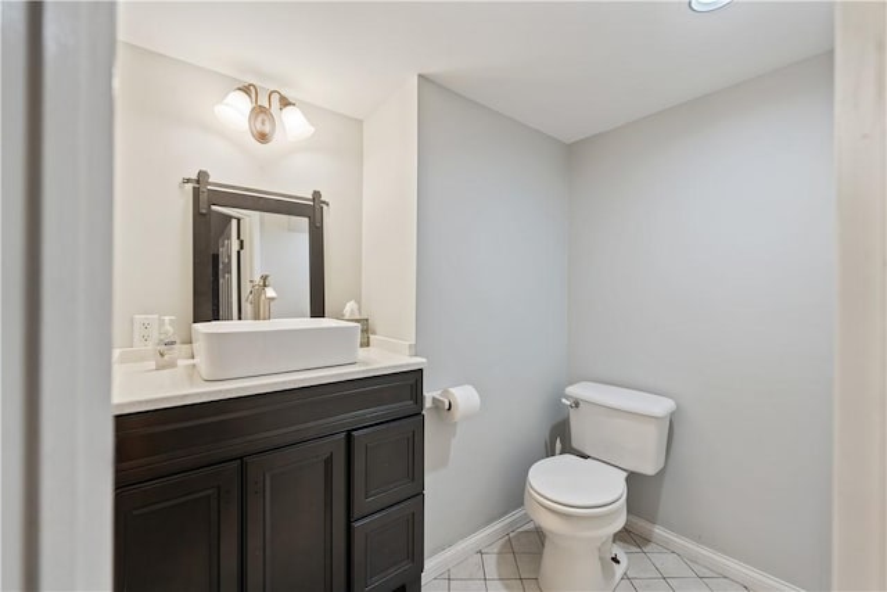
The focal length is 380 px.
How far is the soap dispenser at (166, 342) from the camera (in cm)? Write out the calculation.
Edges: (166, 316), (166, 369)
Real span ≈ 18.4 cm
Span in pixels = 369 − 316 = 53 px
Distance from the camera = focal length × real span ÷ span in pixels = 380 × 18.4 ÷ 53 = 131.9 cm
